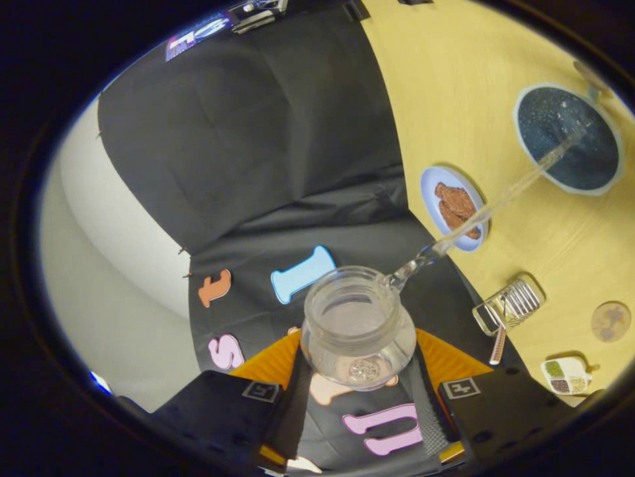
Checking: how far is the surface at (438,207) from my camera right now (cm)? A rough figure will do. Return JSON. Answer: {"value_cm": 43}
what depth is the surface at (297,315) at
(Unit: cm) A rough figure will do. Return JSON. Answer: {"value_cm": 73}
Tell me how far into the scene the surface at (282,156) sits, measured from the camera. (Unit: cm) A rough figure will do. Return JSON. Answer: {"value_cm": 94}
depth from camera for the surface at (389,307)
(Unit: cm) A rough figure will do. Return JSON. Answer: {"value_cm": 9}
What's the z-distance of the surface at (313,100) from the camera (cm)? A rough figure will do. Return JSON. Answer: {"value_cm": 72}
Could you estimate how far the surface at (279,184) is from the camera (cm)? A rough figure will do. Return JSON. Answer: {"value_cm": 105}
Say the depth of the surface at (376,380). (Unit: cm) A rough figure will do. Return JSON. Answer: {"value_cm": 9}
